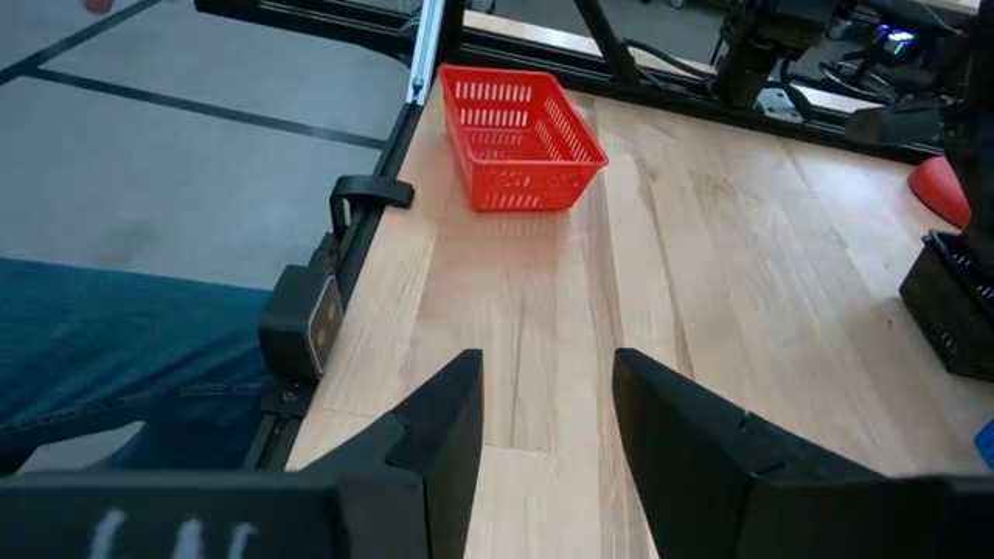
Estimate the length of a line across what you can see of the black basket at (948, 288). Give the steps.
Actual span: about 10.4 cm
Edges: (946, 233), (946, 368)
Span in the image = 368 - 233 = 135 px
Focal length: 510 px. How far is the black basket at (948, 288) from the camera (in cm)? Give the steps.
Depth = focal length * actual span / span in the image = 510 * 10.4 / 135 = 39.3 cm
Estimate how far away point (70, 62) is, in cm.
180.5
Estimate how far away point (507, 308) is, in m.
0.34
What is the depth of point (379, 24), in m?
0.58
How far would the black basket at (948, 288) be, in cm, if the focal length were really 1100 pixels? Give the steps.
Depth = focal length * actual span / span in the image = 1100 * 10.4 / 135 = 84.7 cm
